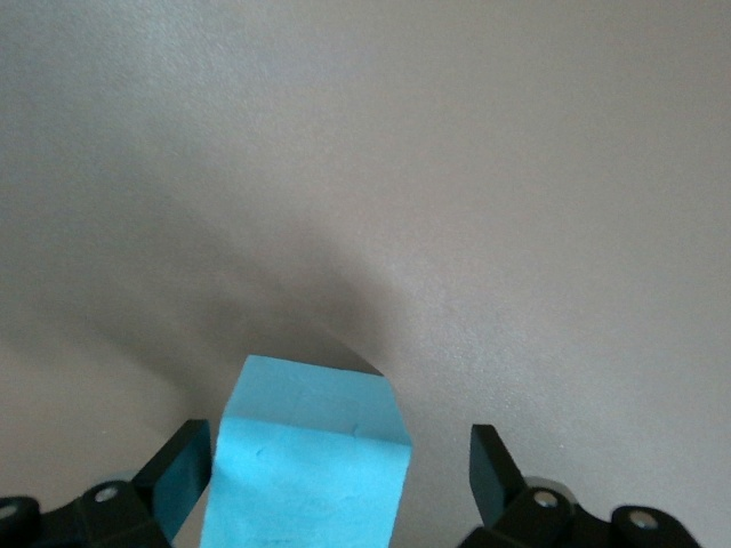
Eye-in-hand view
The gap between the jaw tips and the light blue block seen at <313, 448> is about 3 cm.
